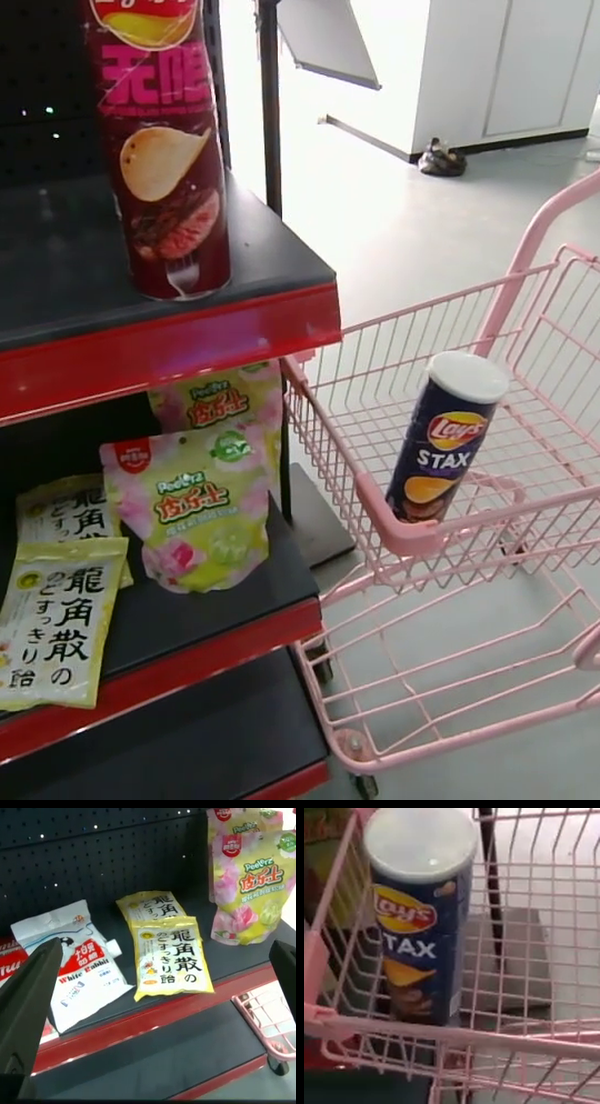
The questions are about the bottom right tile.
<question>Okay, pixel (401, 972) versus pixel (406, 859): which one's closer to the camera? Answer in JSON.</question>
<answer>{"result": "pixel (406, 859)"}</answer>
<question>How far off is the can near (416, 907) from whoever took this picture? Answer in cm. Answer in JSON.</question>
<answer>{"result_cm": 30.7}</answer>
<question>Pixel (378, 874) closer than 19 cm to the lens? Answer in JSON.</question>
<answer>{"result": false}</answer>
